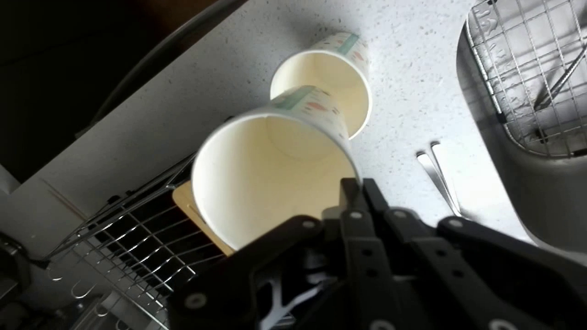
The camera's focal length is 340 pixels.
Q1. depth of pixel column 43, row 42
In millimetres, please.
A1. The depth is 1031 millimetres.

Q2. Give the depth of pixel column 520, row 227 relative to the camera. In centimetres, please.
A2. Around 42.4 centimetres.

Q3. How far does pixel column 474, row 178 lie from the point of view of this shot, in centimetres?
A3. Approximately 40.4 centimetres.

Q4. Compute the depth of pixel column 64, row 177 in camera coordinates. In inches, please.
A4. Roughly 25.9 inches from the viewpoint.

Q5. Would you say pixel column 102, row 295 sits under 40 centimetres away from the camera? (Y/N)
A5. N

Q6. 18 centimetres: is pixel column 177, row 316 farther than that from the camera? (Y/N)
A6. N

